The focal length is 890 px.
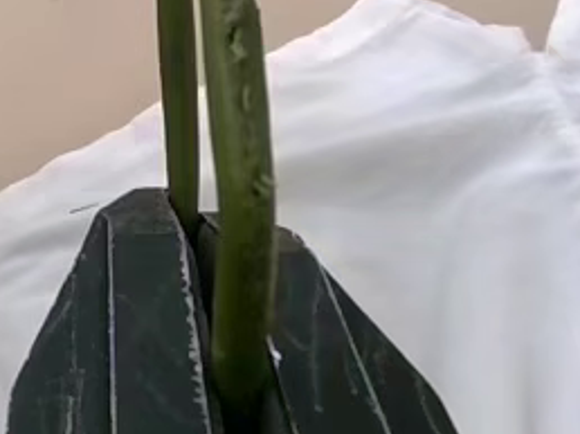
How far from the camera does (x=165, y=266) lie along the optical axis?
0.073 m

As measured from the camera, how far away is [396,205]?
0.326 meters

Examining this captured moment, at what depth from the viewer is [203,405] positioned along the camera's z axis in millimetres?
63

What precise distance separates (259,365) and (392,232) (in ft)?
0.828

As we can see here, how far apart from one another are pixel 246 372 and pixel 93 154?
347 mm

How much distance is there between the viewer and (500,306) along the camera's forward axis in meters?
0.284

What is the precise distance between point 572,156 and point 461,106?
4.9cm

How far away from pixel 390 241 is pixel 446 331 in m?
0.043

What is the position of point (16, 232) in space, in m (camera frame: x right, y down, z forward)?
(-0.118, 0.007, 0.375)

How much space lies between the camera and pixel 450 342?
0.918ft

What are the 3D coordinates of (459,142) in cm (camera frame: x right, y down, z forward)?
(6.0, -2.8, 33.8)

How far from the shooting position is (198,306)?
2.78 inches

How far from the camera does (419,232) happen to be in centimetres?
31.4

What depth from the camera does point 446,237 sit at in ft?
1.016

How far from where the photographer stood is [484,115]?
34.5 cm

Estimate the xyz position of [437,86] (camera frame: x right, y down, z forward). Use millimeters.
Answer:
(57, -52, 364)

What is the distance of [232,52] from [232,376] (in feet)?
0.078

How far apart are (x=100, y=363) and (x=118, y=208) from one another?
0.069 feet
